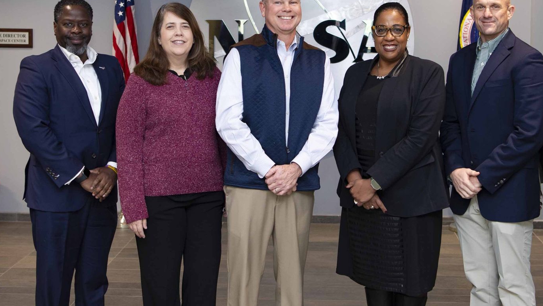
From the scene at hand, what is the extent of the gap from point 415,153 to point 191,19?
3.34 feet

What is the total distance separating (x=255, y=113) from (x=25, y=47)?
4.35 m

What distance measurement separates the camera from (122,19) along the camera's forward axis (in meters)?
6.73

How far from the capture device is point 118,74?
3483 millimetres

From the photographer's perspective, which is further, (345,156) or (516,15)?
(516,15)

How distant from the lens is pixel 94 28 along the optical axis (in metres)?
7.03

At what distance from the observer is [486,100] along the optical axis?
318 cm

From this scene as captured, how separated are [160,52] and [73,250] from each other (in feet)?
2.93

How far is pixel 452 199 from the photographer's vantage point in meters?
3.35

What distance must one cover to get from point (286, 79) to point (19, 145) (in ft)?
14.6

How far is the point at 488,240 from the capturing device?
328 centimetres

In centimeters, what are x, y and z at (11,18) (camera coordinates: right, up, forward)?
(-218, 113, 695)

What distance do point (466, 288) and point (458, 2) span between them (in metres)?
2.82

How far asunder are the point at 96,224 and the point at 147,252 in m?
0.28

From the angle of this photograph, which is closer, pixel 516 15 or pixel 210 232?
pixel 210 232

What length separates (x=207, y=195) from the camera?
3.29m

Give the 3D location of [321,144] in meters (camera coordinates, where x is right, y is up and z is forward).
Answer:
(0.20, 0.03, 3.21)

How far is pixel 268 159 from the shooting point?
3.13 metres

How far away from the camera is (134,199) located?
3.16m

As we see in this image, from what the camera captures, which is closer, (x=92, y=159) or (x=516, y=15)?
(x=92, y=159)

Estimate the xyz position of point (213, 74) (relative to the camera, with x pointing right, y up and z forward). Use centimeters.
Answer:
(-23, 32, 330)
